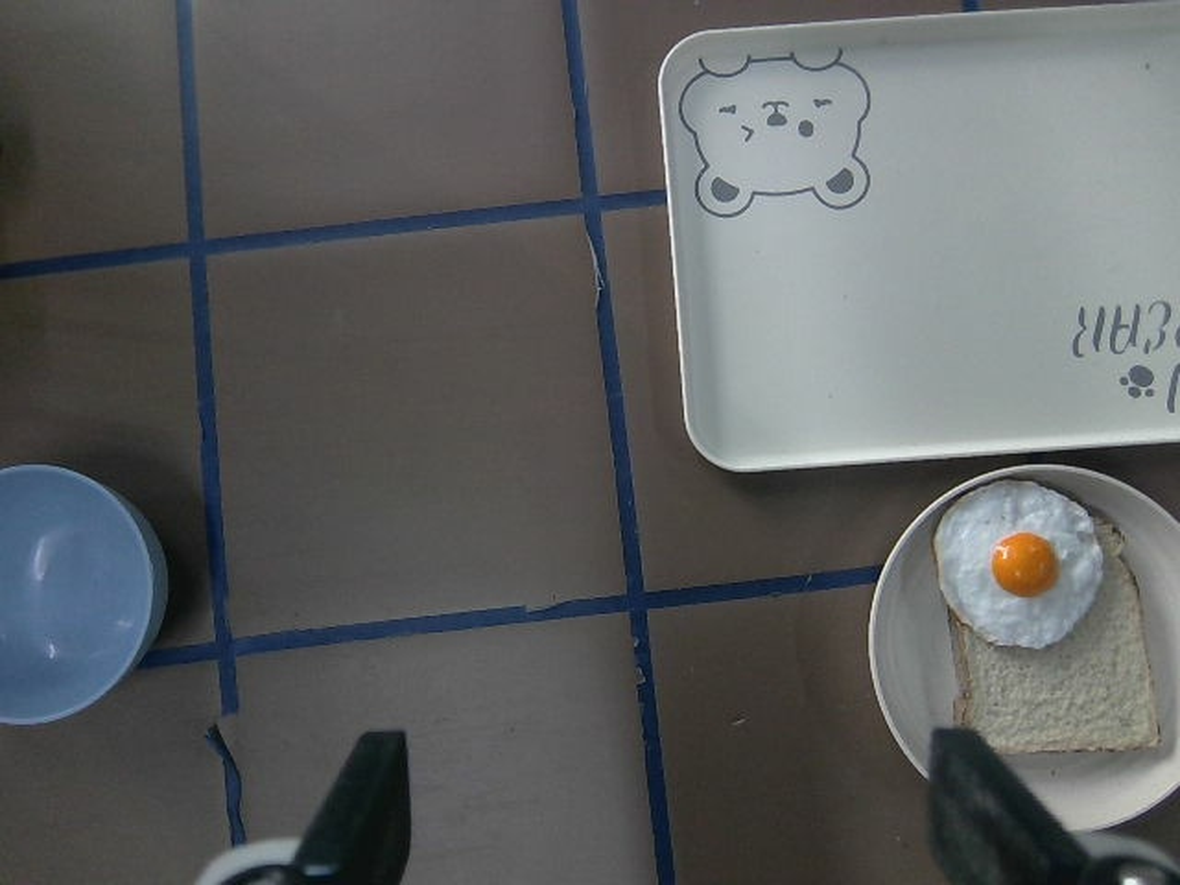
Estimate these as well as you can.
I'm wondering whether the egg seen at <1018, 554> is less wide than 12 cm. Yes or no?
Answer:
yes
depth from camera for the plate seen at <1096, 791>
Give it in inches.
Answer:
18.5 in.
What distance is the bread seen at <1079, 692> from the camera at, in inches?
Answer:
Around 18.4 in.
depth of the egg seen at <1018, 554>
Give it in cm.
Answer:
Close to 46.0 cm.
